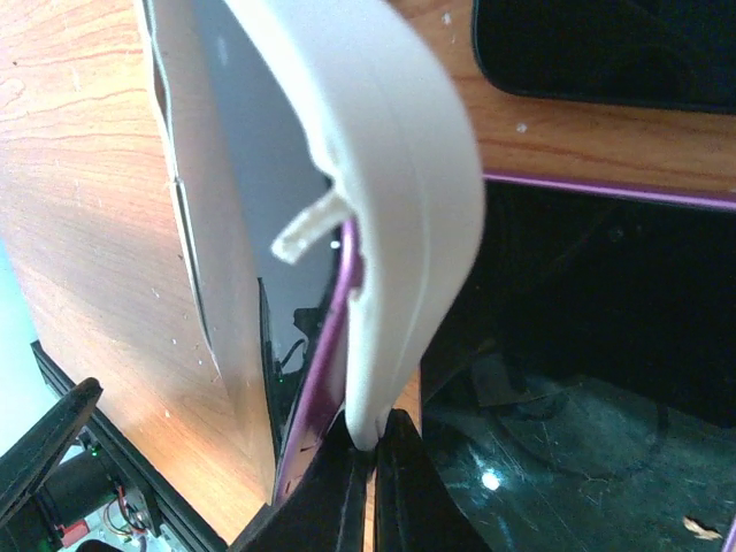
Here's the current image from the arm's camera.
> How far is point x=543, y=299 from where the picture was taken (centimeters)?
9.2
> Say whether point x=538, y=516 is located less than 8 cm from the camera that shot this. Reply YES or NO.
NO
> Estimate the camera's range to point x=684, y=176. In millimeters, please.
77
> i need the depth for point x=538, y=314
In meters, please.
0.094
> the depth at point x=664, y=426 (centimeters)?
8.4
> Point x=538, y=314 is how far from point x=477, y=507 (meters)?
0.067
